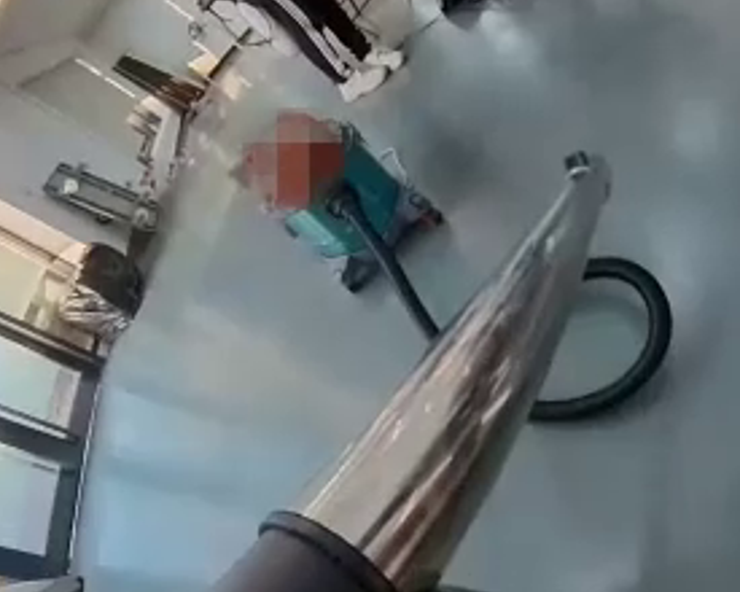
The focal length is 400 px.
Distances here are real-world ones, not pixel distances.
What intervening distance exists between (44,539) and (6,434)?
2.211ft

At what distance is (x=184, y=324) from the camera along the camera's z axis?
195.7cm

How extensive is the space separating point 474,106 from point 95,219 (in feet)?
10.950

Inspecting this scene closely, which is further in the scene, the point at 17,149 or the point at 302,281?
the point at 17,149

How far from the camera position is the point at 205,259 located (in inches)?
87.42

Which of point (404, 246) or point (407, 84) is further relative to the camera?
point (407, 84)

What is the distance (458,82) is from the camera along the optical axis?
1.499m

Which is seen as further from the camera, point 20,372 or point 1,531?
point 20,372

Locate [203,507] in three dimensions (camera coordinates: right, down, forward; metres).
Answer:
(-0.531, 0.698, 1.148)

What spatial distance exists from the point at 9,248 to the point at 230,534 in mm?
3153

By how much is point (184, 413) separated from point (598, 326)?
4.808 feet

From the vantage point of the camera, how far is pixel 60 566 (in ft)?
4.631

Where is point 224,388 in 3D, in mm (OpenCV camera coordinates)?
(-533, 338, 1422)

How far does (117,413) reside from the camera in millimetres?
2009

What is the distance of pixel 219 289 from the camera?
1889 mm

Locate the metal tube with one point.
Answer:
(469, 378)

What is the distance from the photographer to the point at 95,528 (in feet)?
4.970

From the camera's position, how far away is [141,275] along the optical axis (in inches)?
115.76
